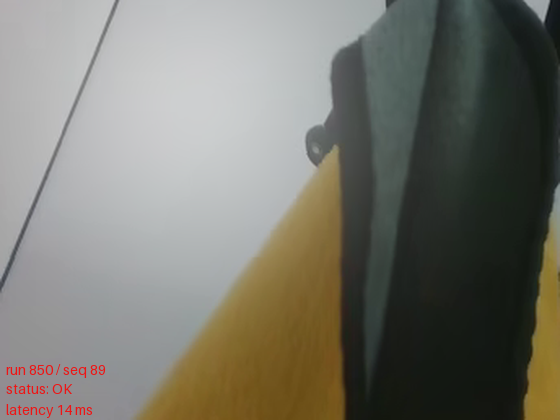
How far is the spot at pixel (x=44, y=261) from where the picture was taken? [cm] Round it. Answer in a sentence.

It's about 86 centimeters away.

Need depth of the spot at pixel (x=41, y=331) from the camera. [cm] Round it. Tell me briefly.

About 84 centimeters.

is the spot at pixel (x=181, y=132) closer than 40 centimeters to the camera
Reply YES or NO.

NO

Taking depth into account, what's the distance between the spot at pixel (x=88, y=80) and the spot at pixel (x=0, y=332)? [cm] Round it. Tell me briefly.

Straight line: 24 centimeters.

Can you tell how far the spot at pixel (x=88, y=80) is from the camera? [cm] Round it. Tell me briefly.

Somewhere near 92 centimeters.

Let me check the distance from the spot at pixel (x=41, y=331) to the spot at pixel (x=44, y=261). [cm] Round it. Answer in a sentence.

That's roughly 6 centimeters.

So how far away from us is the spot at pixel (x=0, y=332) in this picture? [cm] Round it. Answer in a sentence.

That's 84 centimeters.

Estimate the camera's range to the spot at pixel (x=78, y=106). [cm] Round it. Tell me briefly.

Estimated at 91 centimeters.

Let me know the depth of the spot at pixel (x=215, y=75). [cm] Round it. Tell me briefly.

Roughly 93 centimeters from the viewpoint.

